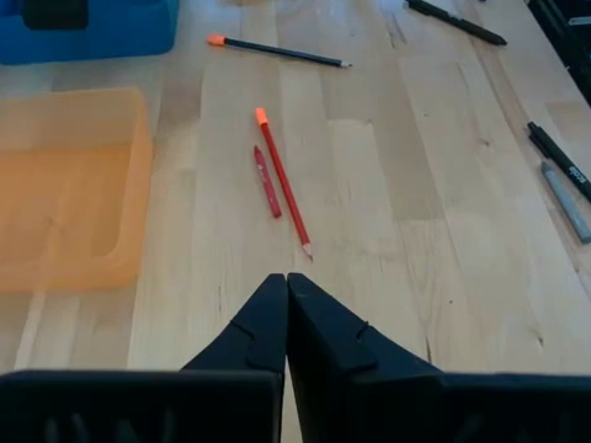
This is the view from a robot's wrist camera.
Relative to my fingers, the black pen at pixel (552, 153) is on my right.
From the lens, the black pen at pixel (552, 153) is about 15.4 inches away.
